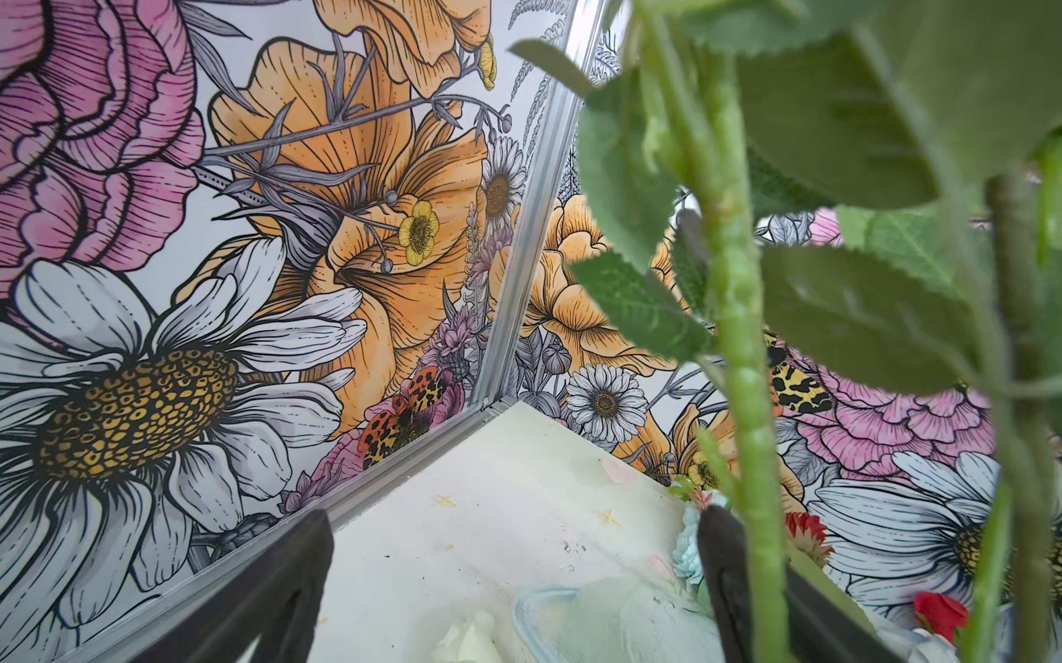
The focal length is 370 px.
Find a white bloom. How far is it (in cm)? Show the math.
Pixel: (606, 396)
Edge pixels: (567, 407), (647, 410)
Apparent size = √((647 - 567)² + (410 - 407)²) = 80 px
Physical size ≈ 12.1 cm
Distance from the camera = focal length · physical size / apparent size = 370 · 12.1 / 80 = 56.0 cm
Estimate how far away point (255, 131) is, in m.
0.242
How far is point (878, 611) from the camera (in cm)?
44.3
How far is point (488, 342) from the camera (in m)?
0.618
